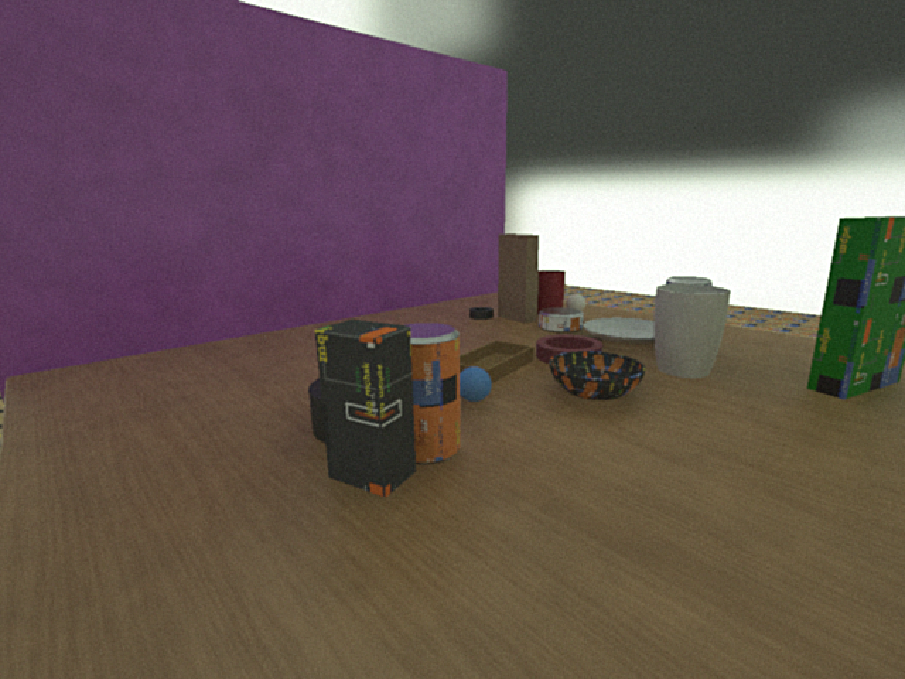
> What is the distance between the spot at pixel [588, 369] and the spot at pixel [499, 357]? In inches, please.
6
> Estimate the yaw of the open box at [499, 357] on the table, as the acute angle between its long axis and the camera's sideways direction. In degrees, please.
54
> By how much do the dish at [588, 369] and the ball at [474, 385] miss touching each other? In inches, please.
3
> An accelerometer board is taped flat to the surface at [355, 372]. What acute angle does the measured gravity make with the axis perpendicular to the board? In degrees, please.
90
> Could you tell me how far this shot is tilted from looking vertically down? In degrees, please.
75
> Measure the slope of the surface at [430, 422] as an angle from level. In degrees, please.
90
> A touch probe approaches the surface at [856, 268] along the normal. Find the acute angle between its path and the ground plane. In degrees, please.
0
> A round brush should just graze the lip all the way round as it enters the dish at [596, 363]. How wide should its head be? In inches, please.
4
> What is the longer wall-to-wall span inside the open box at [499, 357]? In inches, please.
5
